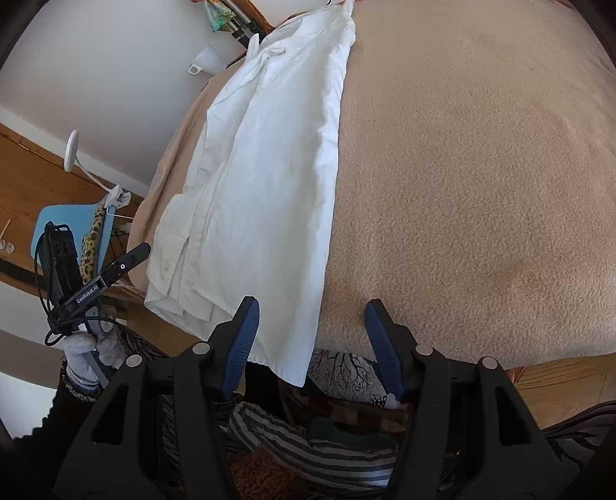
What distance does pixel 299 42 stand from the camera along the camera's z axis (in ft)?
0.78

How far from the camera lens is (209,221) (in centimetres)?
20.7

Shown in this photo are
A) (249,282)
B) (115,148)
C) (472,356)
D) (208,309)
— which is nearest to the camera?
(472,356)

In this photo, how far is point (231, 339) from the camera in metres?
0.08

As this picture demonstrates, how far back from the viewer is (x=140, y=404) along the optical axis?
0.04 meters

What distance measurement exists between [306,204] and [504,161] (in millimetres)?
134

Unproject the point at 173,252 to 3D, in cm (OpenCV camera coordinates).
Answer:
(-13.3, 1.0, 20.5)

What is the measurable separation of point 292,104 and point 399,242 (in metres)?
0.18

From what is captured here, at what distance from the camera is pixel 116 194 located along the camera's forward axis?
0.57 meters

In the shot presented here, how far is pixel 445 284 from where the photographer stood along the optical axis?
10.3 centimetres

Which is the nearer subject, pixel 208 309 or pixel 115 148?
pixel 208 309

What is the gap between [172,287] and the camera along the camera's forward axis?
0.21 metres

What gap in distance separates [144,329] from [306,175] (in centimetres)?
157.4

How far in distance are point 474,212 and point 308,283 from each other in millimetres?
104

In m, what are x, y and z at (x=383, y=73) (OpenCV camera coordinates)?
(0.064, -0.147, 0.160)

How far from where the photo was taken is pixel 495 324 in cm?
8.2

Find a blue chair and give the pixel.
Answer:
(66, 213)

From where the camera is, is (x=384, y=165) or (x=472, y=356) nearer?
(x=472, y=356)
